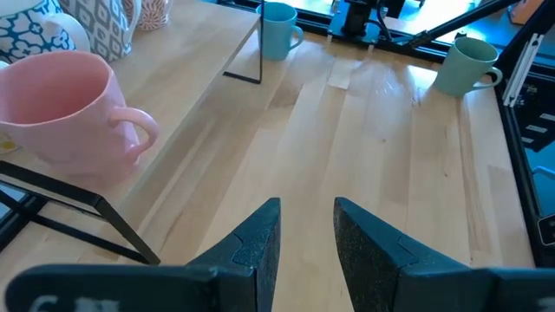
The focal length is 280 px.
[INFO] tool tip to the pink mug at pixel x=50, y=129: 19 cm
